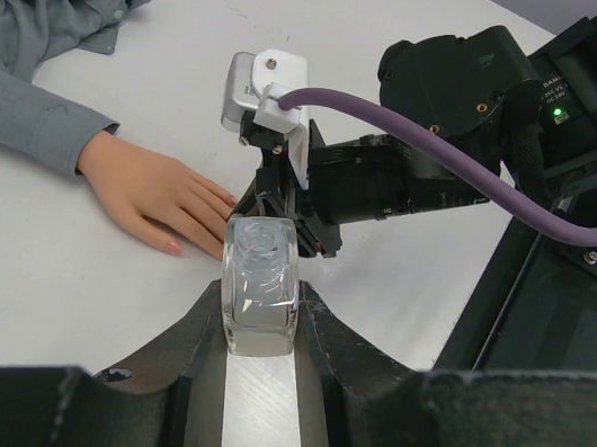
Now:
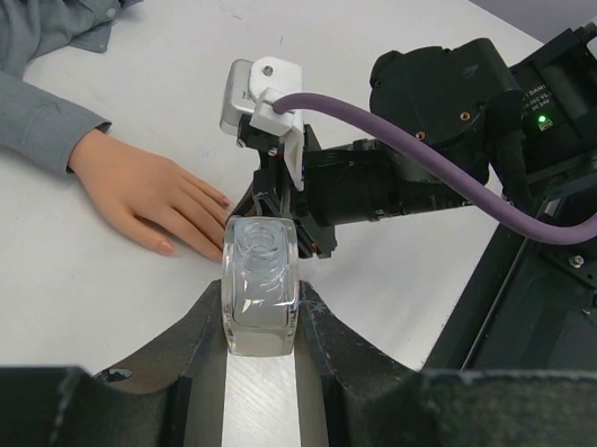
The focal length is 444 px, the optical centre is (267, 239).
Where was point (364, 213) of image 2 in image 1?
[371, 211]
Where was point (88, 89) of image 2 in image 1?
[96, 91]
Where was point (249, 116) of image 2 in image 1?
[252, 113]
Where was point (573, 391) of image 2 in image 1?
on the gripper
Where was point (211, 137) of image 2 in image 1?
[219, 137]
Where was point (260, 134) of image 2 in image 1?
[265, 132]
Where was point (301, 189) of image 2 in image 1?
[306, 188]
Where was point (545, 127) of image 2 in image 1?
[561, 121]
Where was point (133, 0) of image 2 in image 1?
[140, 1]
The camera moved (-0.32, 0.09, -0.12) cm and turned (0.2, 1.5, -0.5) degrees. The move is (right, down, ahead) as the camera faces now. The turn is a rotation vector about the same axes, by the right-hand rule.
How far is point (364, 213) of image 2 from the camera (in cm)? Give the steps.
In image 1: (371, 211)
Lens distortion: small
Without the rotation = (371, 211) rotated by (-0.2, -1.5, 0.5) degrees = (359, 214)
Disparity in x = 359 - 364 = -5 px, too small to triangulate
Depth: about 30.6 cm
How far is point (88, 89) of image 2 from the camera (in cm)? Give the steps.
In image 1: (96, 91)
Lens distortion: small
Without the rotation = (96, 91) rotated by (-0.2, -1.5, 0.5) degrees = (84, 90)
Disparity in x = 84 - 88 = -4 px, too small to triangulate
Depth: about 49.2 cm
